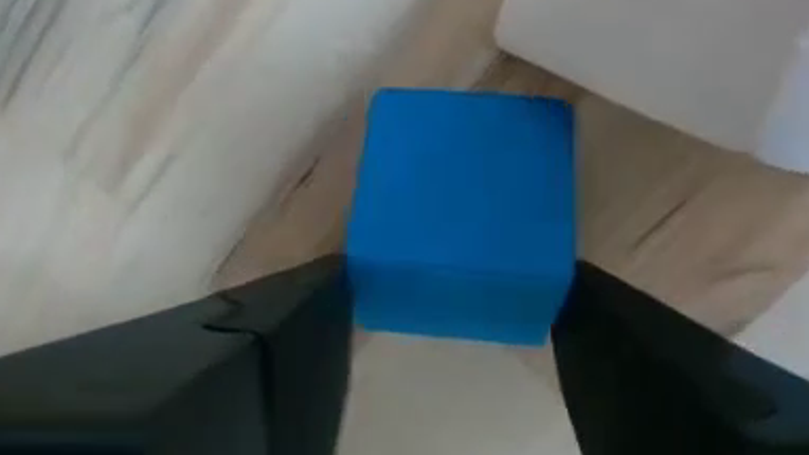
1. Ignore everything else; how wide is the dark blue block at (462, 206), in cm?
around 3.1 cm
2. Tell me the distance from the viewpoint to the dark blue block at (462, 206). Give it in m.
around 0.099 m
